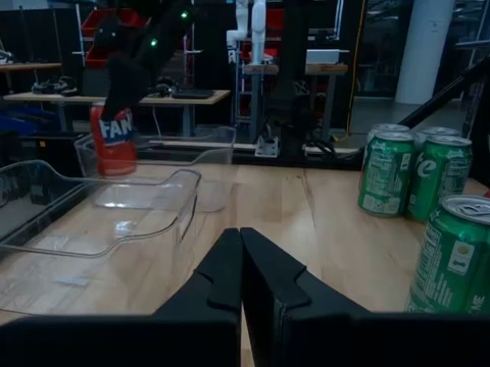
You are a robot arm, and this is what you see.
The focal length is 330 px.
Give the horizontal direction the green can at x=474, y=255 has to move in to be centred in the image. left
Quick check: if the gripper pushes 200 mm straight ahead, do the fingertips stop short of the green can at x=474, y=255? No
